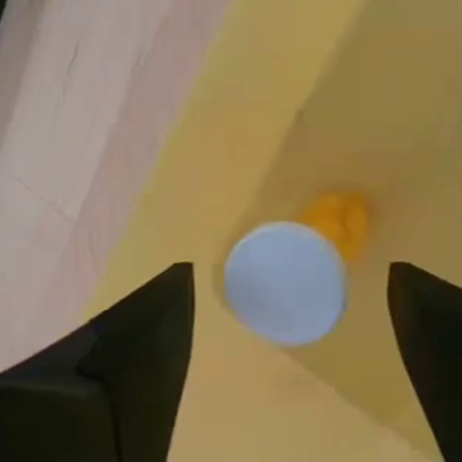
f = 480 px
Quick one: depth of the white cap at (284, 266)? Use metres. approx. 0.097 metres
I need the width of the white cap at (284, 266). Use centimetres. approx. 2.6 centimetres
